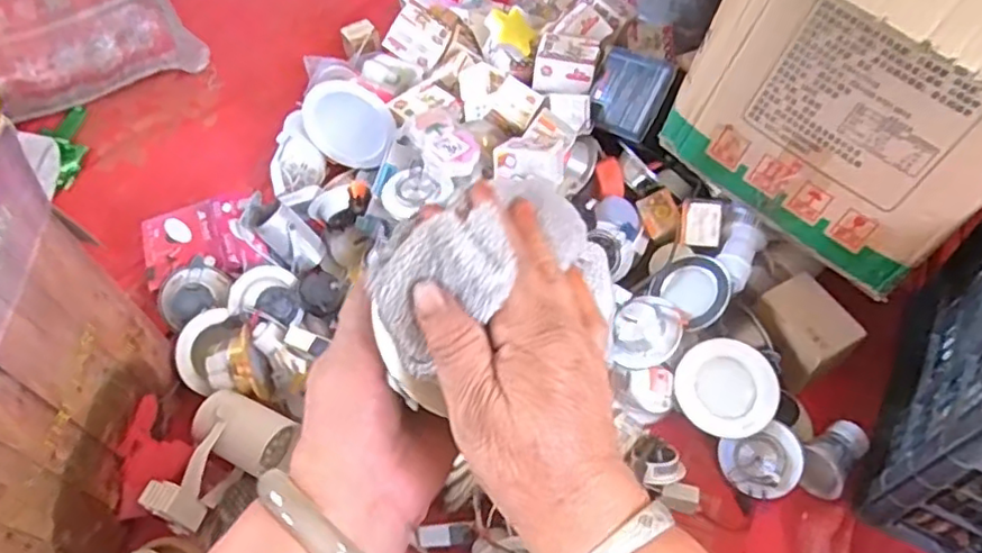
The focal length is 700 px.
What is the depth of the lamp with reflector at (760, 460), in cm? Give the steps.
Opposite edges: (717, 460), (804, 460)
True size ≈ 9.7 cm
Size in pixels = 804 − 717 = 87 px
Depth = focal length × true size / size in pixels = 700 × 9.7 / 87 = 78.0 cm
